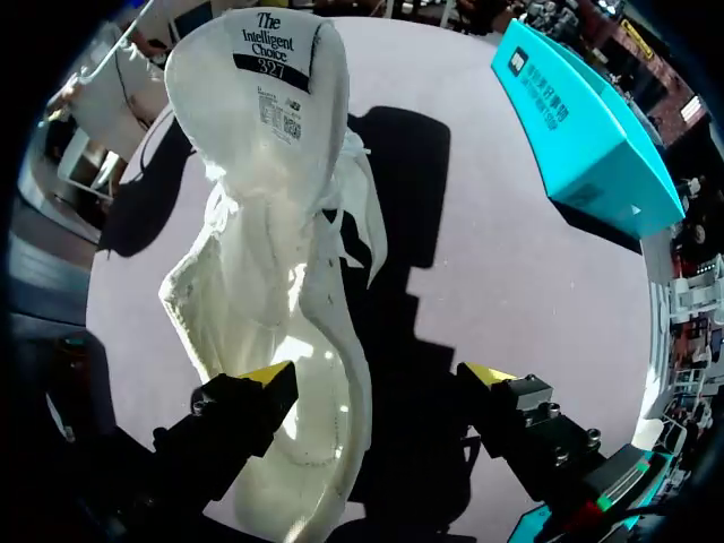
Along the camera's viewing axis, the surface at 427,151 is 22.4 centimetres out.
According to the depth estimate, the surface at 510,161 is 23.5 centimetres from the camera.
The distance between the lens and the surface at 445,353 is 18.1 centimetres.
